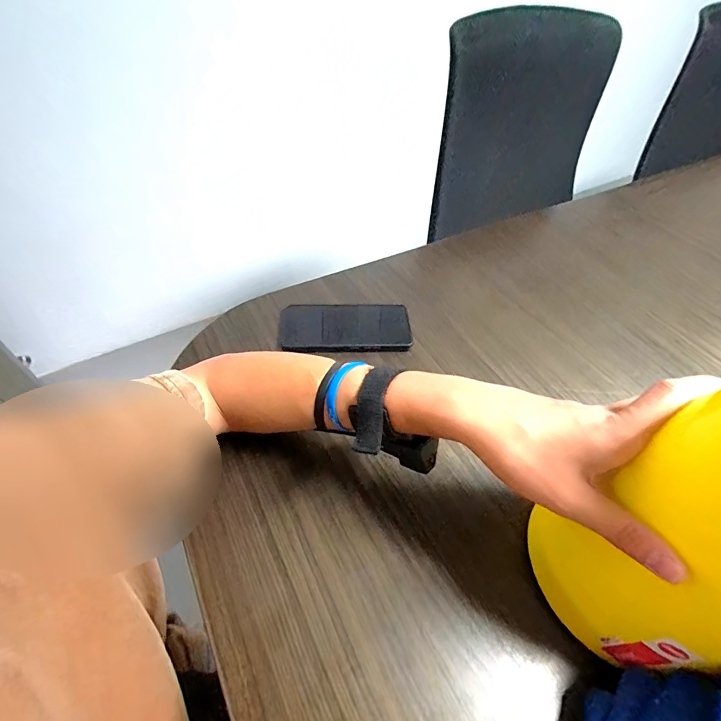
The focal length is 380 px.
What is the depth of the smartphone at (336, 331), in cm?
49.3
